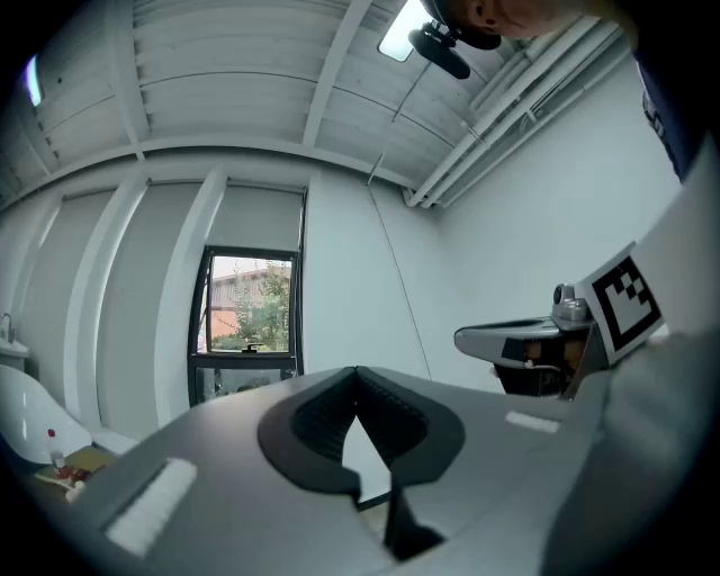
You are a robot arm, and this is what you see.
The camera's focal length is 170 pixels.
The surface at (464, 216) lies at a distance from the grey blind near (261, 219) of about two hundred one centimetres.
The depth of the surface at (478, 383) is one hundred twenty-three centimetres.
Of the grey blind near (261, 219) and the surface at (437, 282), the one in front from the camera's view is the grey blind near (261, 219).
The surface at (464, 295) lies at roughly one hundred sixty-two centimetres from the camera.
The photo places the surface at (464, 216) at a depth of one hundred sixty-one centimetres.
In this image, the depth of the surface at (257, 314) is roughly one hundred twenty-one centimetres.
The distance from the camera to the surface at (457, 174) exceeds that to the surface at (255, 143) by thirty centimetres.
